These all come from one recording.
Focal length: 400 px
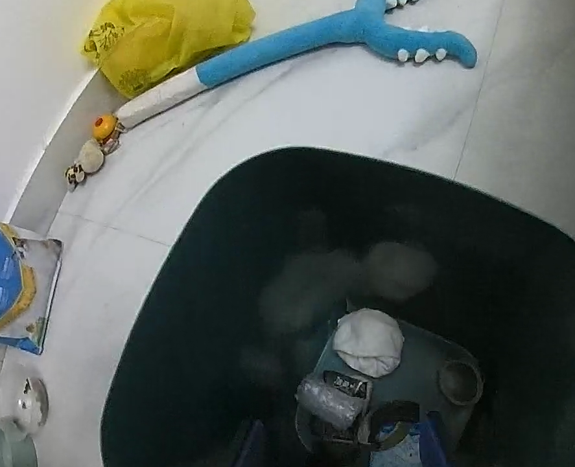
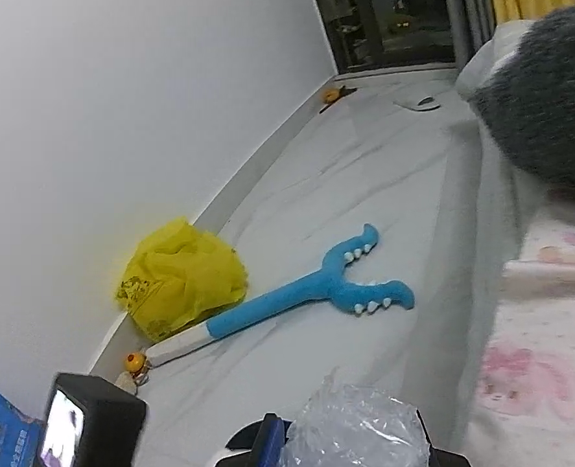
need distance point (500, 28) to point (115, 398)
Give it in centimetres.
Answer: 114.9 centimeters
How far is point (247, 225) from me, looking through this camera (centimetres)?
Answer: 129.4 centimeters
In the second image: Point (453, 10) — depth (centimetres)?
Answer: 148.8 centimeters
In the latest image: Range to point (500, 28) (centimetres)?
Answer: 86.7 centimeters
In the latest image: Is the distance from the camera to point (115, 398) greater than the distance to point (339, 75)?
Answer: no
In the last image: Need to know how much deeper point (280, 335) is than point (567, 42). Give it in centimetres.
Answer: 69.1 centimeters
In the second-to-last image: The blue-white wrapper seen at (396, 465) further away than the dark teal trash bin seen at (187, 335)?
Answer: yes
